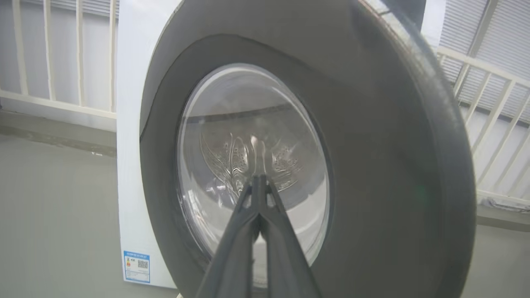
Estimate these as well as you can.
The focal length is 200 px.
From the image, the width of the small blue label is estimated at 0.070 meters.
